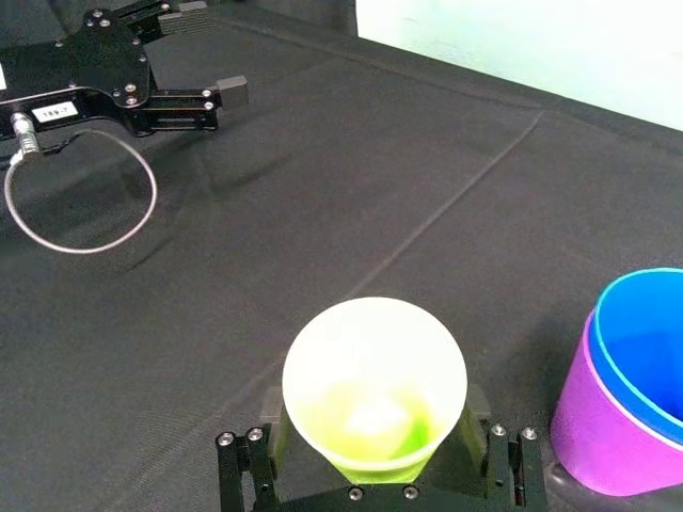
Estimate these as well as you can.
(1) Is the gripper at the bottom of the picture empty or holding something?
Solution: Holding something
(2) Tell me which of the surface at (557, 461) and the surface at (270, 274) is more distant from the lens.
Solution: The surface at (270, 274)
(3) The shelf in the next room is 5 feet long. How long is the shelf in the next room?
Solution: 5 feet
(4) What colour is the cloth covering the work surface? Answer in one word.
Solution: Black
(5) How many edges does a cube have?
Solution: Twelve edges
(6) Measure the blue cup @ (646, 341) to the yellow-green cup @ (374, 389), straight line.
Solution: ~0.118m
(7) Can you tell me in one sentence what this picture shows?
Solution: A robot gripper holds a yellow-green cup over a dark cloth, with a blue cup nested in a purple-pink one to the right and another black robot arm at the upper left.
(8) distance camera the blue cup @ (646, 341)
Solution: ~0.178m
